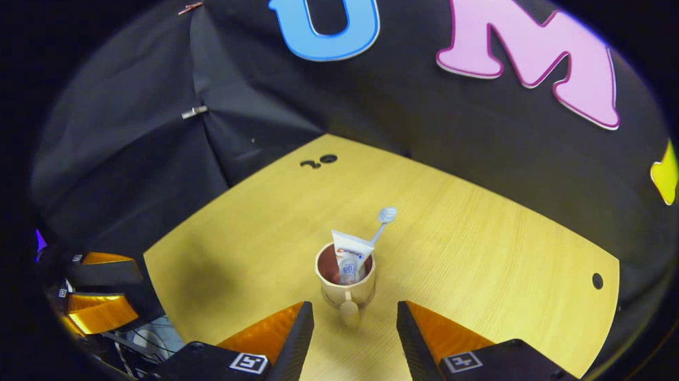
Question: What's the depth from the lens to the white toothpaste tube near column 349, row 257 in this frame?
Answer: About 23.7 cm.

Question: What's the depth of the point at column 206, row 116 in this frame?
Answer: About 79.7 cm.

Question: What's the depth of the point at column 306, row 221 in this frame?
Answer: About 47.6 cm.

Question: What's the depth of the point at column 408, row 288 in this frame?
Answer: About 32.1 cm.

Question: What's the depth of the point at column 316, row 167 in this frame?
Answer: About 63.1 cm.

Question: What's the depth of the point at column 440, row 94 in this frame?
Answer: About 37.6 cm.

